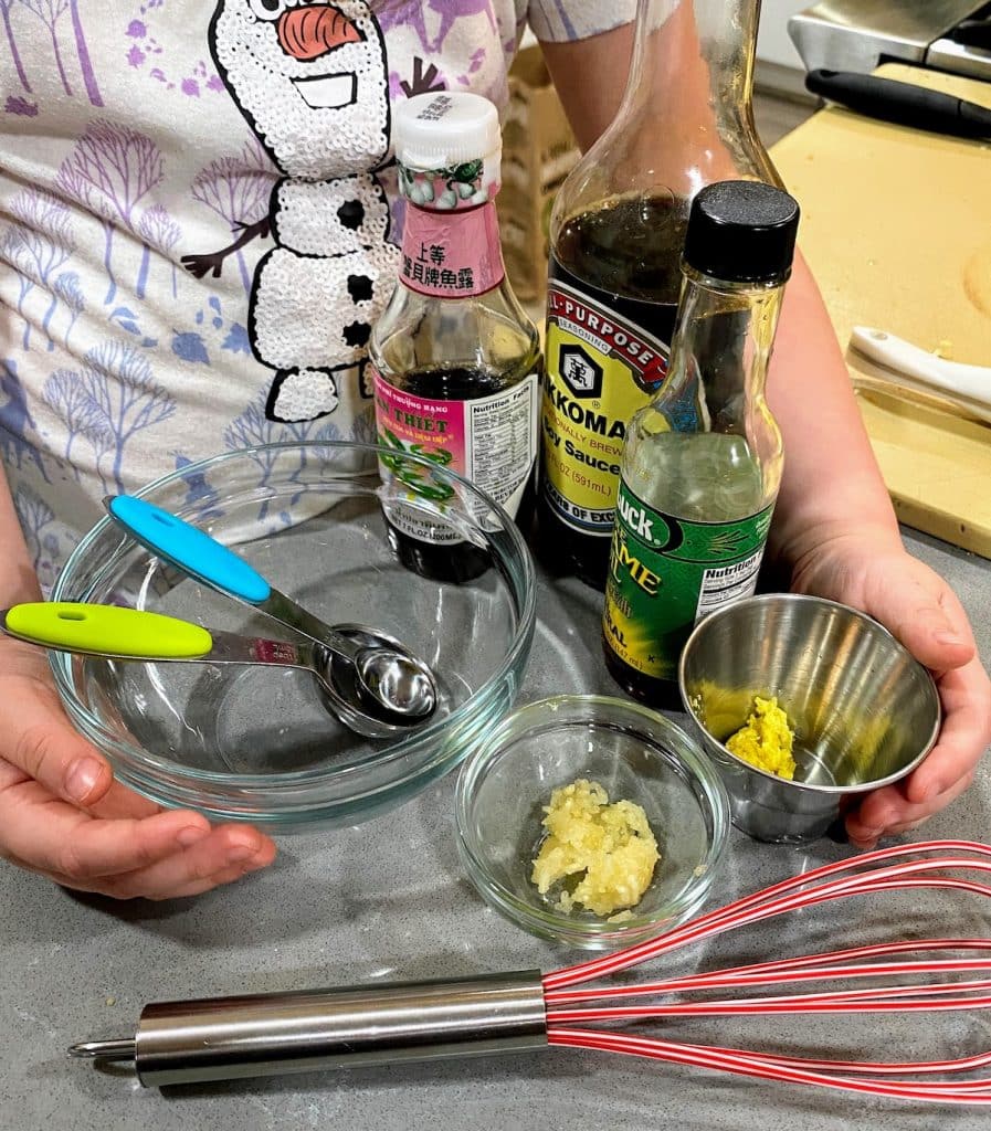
How broad is the black bottle cap near column 742, row 232?
32 mm
Width of the minced garlic near column 596, row 849 please.
41 mm
From the camera, how far is the minced garlic near column 596, row 849?
491 mm
